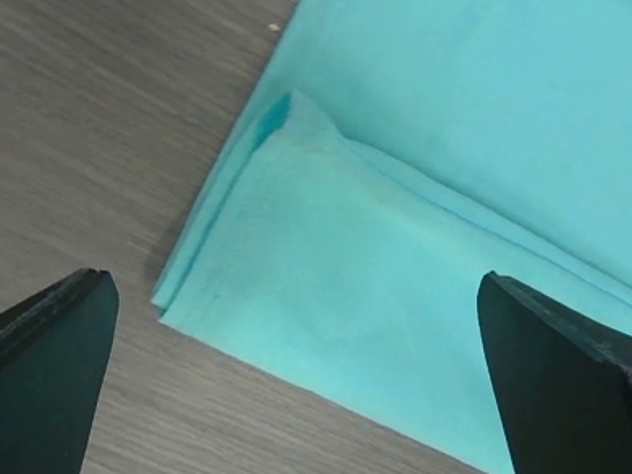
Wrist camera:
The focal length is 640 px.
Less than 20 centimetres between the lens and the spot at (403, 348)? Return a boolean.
False
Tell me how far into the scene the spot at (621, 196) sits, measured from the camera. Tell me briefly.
About 28.8 centimetres from the camera.
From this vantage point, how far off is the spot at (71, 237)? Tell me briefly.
Depth: 23.9 centimetres.
